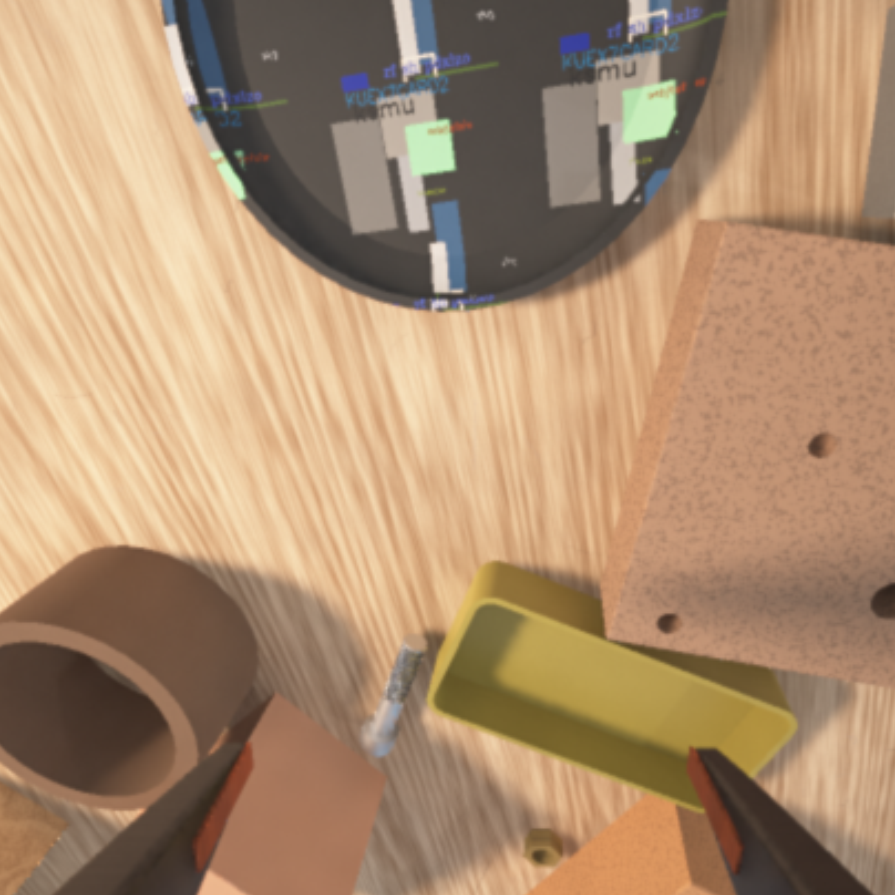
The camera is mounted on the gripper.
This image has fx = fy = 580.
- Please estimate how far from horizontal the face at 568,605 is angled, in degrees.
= 90
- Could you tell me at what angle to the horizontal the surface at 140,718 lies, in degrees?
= 90
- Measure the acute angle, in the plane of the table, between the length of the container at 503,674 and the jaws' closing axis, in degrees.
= 20
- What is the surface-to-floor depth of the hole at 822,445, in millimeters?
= 4
